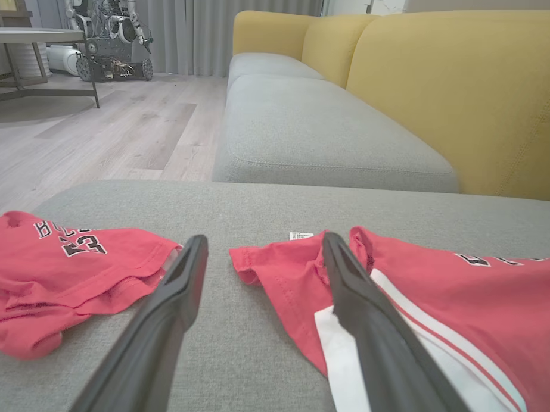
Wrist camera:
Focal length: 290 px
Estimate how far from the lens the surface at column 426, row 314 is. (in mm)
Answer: 204 millimetres or so.
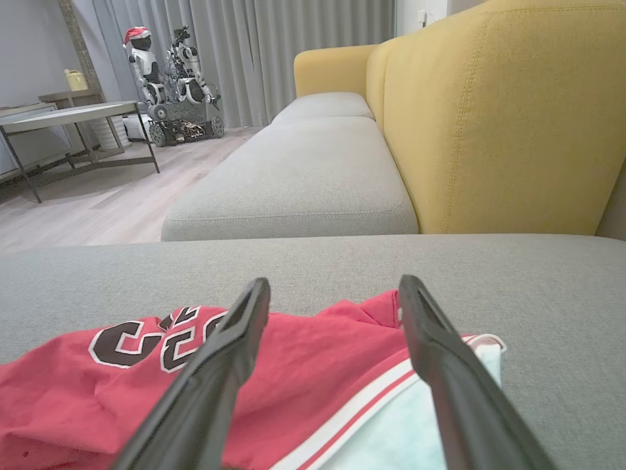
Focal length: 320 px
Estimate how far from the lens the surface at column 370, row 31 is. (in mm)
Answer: 3259 millimetres or so.
